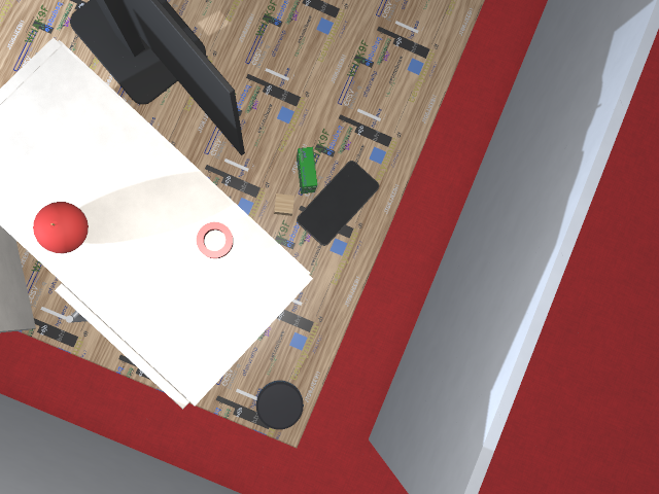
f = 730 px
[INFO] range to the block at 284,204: 4.4 feet
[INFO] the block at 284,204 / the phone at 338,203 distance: 0.3 feet
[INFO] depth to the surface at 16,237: 3.4 feet
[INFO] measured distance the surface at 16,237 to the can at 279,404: 1.8 feet
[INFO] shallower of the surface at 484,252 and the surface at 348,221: the surface at 348,221
